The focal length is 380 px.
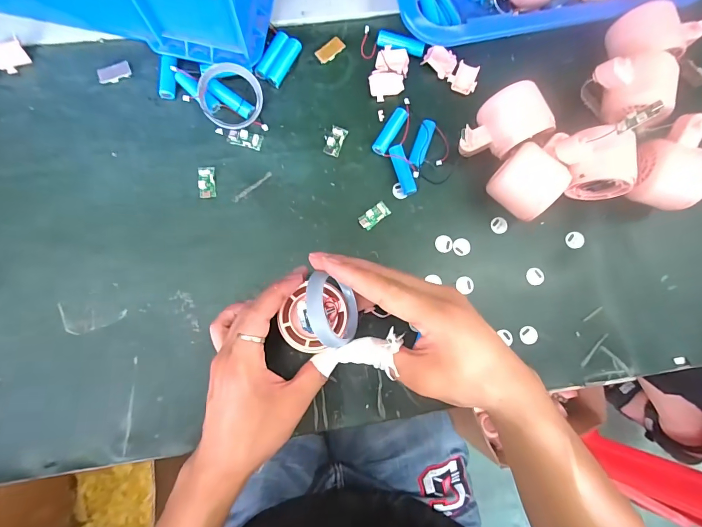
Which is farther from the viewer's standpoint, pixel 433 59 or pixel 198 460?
pixel 433 59

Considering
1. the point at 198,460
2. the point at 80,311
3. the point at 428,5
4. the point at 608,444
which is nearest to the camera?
the point at 198,460

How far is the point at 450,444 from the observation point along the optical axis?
0.45m

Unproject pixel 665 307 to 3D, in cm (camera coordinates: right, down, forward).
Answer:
(30.8, 4.3, 36.8)

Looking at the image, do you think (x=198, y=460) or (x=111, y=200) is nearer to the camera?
(x=198, y=460)

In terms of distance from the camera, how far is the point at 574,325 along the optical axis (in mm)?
357

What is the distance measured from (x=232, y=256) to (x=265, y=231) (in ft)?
0.12

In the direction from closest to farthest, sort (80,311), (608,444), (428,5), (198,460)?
1. (198,460)
2. (80,311)
3. (428,5)
4. (608,444)

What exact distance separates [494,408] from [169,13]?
411 mm

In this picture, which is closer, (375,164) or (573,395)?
(375,164)

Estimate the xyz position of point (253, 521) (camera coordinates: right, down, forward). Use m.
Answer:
(-0.109, 0.287, 0.418)

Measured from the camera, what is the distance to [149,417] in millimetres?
327

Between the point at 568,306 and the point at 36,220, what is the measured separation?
19.64 inches

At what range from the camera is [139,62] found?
36.8cm

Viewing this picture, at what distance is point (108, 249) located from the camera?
34.4cm

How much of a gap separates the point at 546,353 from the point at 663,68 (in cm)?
28.2

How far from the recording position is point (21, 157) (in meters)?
0.35

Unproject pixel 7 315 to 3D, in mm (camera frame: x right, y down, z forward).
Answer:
(-302, 46, 331)

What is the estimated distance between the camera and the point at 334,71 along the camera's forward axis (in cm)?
38.2

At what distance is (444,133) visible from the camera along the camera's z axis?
1.243 ft

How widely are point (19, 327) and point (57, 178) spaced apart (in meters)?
0.14

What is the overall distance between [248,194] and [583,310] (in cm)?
33.9

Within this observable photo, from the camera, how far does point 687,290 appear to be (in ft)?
1.22
